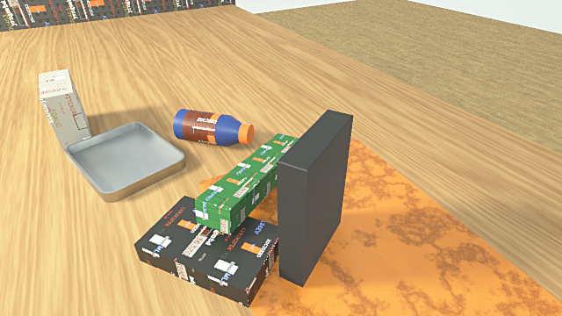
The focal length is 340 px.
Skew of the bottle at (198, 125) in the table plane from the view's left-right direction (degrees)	17
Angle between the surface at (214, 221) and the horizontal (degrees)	81
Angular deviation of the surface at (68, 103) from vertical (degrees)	0
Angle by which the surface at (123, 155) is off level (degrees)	0
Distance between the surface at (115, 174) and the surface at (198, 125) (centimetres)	13
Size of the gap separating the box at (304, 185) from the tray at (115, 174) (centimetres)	20
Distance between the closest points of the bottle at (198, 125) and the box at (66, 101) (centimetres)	13
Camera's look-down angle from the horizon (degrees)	35
